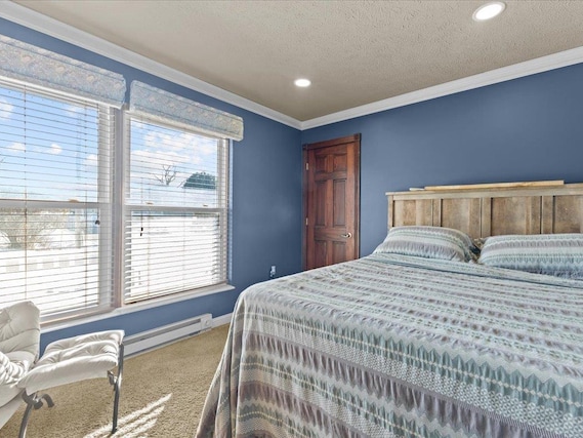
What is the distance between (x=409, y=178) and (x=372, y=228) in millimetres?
701

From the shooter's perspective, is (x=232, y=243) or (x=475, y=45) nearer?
(x=475, y=45)

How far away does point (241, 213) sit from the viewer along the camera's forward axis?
3240 millimetres

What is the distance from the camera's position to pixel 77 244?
2160mm

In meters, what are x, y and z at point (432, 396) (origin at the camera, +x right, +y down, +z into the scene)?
(0.42, 0.53, 0.81)

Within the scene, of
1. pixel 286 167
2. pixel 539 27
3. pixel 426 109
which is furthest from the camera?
pixel 286 167

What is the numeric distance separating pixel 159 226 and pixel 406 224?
2.44m

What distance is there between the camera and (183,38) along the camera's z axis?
6.83 feet

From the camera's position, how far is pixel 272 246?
11.8 ft

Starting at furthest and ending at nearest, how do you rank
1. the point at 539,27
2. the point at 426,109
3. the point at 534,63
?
the point at 426,109 → the point at 534,63 → the point at 539,27

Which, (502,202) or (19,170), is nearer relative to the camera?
(19,170)

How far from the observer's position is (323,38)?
2025 millimetres

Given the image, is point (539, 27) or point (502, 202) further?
point (502, 202)

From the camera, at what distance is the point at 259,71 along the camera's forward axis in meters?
2.52

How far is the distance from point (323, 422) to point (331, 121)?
3326mm

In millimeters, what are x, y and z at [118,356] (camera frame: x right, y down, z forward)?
(-985, 786, 1635)

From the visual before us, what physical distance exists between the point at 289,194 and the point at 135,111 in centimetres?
202

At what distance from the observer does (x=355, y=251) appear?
3.43 m

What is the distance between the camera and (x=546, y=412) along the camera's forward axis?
65cm

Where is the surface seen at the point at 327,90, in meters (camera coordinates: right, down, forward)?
(0.38, -1.34, 2.88)

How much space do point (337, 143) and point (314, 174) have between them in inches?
21.4

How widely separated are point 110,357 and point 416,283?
1655mm

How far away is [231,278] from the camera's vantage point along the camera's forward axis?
10.3ft
